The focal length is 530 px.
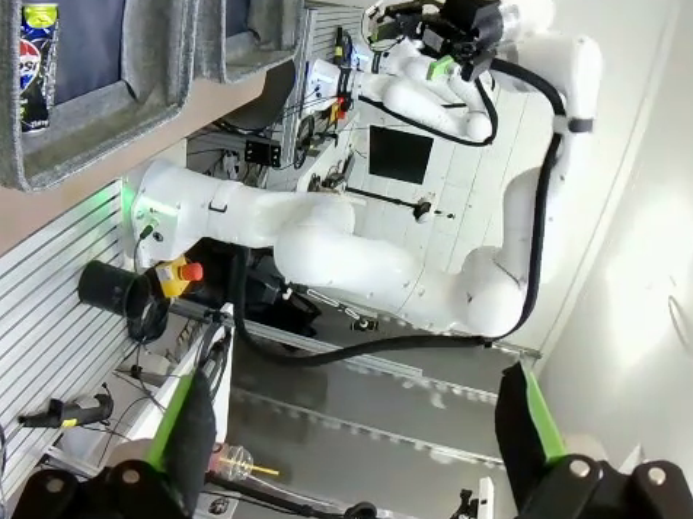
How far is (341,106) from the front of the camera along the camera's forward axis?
7.729 ft

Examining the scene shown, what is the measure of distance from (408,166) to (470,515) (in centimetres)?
227.9

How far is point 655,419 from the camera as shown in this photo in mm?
2192

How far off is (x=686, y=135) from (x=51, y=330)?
3.046 meters

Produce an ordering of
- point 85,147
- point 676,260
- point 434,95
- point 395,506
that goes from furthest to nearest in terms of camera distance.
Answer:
1. point 395,506
2. point 676,260
3. point 434,95
4. point 85,147

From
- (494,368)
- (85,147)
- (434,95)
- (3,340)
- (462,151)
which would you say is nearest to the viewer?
(85,147)

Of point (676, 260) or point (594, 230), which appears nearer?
point (676, 260)

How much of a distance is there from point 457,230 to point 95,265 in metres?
3.293

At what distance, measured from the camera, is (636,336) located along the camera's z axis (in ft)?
8.672

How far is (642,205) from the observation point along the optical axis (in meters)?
2.930

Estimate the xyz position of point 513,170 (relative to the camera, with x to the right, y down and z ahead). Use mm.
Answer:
(1167, -613, 3528)

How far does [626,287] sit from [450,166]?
4.812ft

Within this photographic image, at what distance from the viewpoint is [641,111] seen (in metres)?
3.057

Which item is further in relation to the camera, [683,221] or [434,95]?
[683,221]

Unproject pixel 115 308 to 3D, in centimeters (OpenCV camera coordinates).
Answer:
(-39.1, 8.6, 83.6)

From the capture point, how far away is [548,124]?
130.35 inches

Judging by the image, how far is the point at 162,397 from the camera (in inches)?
41.02

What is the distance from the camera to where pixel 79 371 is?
2.869 feet

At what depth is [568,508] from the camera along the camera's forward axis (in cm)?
8.6

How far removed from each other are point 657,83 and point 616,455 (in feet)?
7.610

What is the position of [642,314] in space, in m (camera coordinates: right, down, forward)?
(1.667, 0.318, 2.639)

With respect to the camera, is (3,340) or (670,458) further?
(670,458)

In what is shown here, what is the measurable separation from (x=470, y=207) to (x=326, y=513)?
9.001ft
